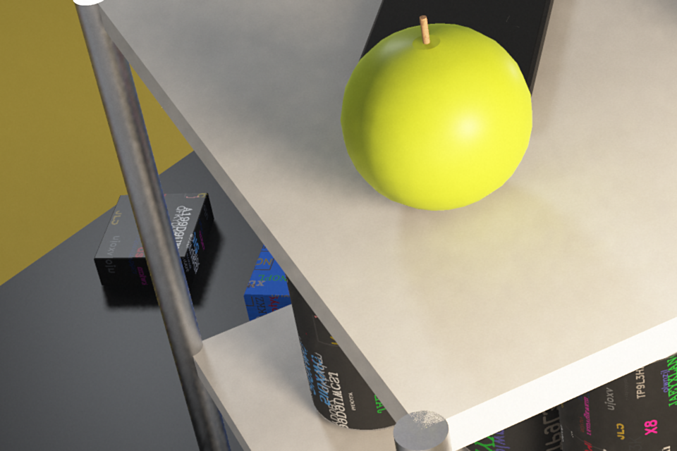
Any idea how far pixel (39, 227) is from the box located at (125, 246)? A rough figure will do.

1.3 m.

Checking: how far is pixel (108, 234) from pixel (167, 161)? A rough figure will do.

1.4 m.

Distance of pixel (57, 13) relative to pixel (487, 39)? A rough figure will do.

2.7 m.

Where along the depth axis is the box located at (125, 246), counting from the camera? A rough figure will do.

1.4 m.

